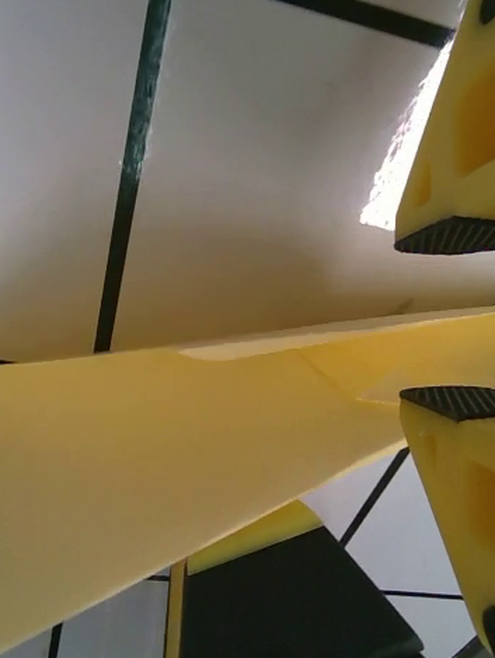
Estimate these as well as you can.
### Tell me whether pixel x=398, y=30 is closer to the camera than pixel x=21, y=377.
Yes.

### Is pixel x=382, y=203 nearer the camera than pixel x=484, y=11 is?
No.

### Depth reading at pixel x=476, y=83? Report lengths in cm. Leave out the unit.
6.5

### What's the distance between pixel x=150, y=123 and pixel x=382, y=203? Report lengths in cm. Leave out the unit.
5.4

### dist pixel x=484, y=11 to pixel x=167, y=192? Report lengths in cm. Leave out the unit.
7.2

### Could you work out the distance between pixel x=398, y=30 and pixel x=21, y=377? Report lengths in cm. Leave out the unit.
10.9

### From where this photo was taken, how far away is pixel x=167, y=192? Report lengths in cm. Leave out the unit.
12.0

